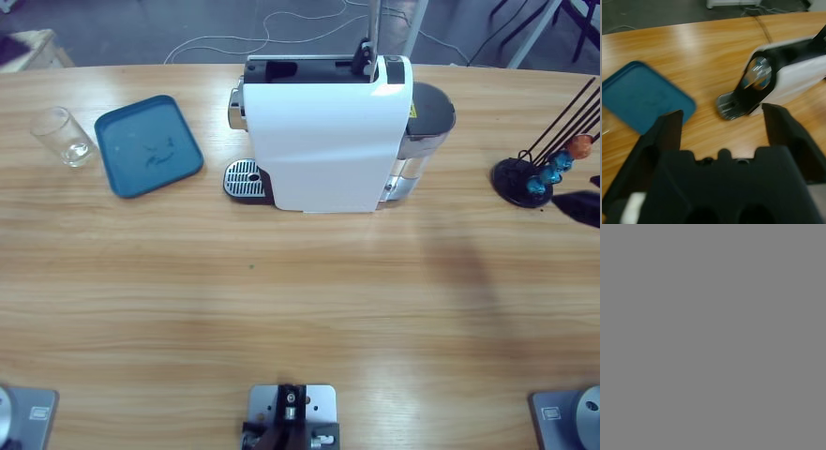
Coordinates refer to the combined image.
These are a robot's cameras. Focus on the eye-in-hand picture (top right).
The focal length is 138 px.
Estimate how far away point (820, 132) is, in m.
0.49
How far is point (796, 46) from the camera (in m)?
0.28
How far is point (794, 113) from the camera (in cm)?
49.5
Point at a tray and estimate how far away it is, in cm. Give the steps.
Pixel: (643, 95)
Edge pixels: (627, 124), (662, 77)
Size in pixels = sqrt((662 - 627)**2 + (124 - 77)**2) = 59 px
True size ~ 16.9 cm
Depth = focal length * true size / size in pixels = 138 * 16.9 / 59 = 39.5 cm
